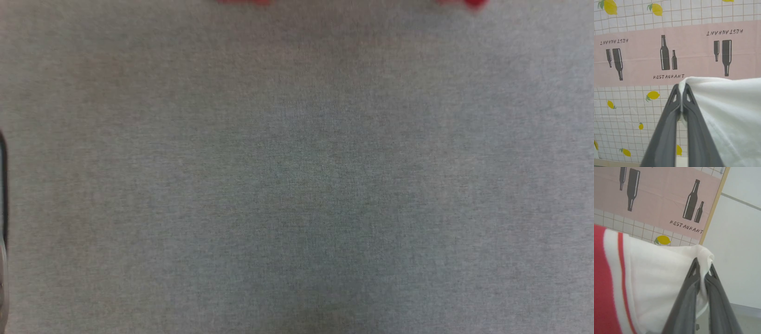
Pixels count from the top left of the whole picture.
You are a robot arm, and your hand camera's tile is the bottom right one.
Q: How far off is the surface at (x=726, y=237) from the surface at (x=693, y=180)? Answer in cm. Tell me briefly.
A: The distance separating the surface at (x=693, y=180) and the surface at (x=726, y=237) is roughly 43.5 cm.
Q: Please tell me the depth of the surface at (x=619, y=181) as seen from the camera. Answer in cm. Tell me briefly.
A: The distance from the camera to the surface at (x=619, y=181) is 55.1 cm.
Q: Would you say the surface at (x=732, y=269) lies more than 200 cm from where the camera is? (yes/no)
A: No
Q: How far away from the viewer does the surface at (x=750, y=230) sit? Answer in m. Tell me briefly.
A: From where the picture was taken, the surface at (x=750, y=230) is about 0.718 m away.
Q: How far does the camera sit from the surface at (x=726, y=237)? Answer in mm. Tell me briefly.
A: The z-distance from the camera to the surface at (x=726, y=237) is 757 mm.
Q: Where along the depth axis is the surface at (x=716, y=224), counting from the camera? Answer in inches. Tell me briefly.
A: Measured from the camera, the surface at (x=716, y=224) is 28.8 in away.
